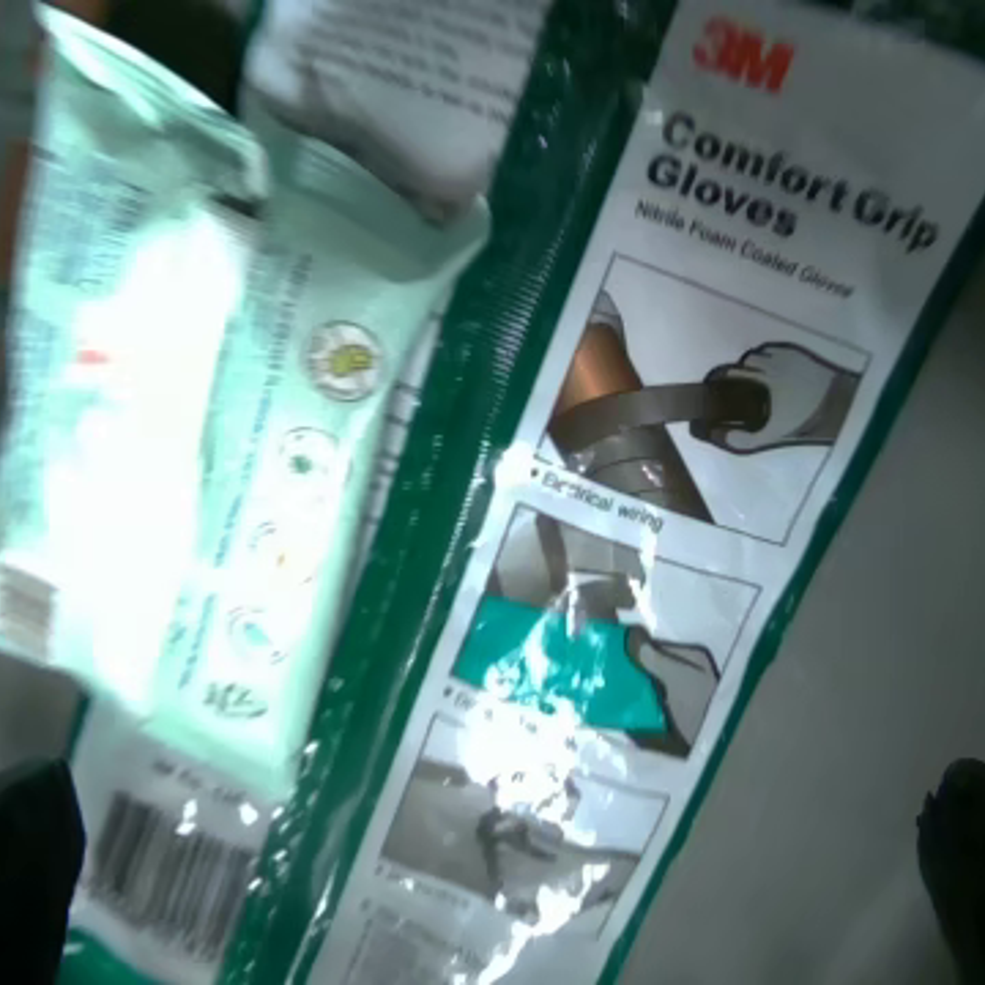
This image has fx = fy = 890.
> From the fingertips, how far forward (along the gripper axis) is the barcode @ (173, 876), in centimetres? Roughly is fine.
7 centimetres
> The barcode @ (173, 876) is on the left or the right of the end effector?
Left
